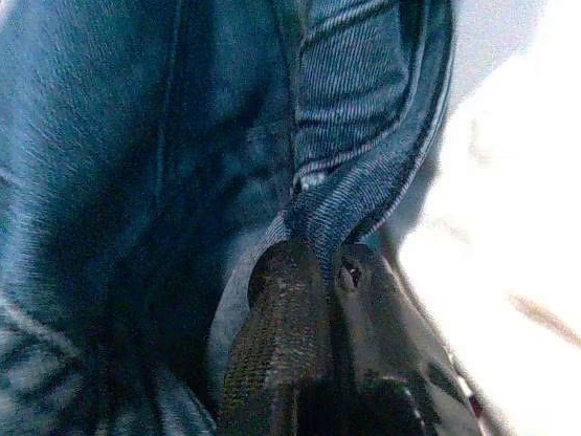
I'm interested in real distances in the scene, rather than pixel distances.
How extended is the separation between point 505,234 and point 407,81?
0.044 m

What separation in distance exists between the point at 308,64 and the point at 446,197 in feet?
0.150

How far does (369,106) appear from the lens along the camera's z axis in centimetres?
10.2

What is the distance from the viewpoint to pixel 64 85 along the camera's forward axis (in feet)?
0.273

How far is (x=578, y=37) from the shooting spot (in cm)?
9.6

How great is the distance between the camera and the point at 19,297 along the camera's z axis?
0.075 metres

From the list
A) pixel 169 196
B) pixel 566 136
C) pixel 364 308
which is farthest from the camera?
pixel 169 196

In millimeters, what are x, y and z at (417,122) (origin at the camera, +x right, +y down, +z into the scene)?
(30, -23, 101)

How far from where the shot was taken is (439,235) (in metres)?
0.098

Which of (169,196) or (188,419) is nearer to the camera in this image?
(188,419)

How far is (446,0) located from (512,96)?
42 mm

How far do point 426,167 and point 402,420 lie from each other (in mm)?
69

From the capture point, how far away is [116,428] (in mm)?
84

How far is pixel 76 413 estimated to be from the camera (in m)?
0.080

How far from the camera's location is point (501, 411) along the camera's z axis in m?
0.072

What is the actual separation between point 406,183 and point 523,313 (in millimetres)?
35

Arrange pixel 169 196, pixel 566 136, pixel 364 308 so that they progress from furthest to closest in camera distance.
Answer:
pixel 169 196, pixel 566 136, pixel 364 308

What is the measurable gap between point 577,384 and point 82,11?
123 millimetres

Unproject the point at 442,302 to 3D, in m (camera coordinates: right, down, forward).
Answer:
(0.032, 0.018, 0.089)

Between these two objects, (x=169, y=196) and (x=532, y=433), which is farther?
(x=169, y=196)

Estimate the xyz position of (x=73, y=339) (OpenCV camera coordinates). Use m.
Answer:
(-0.042, 0.023, 0.079)

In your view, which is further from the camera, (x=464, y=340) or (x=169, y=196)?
(x=169, y=196)

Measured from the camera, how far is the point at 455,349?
0.268ft
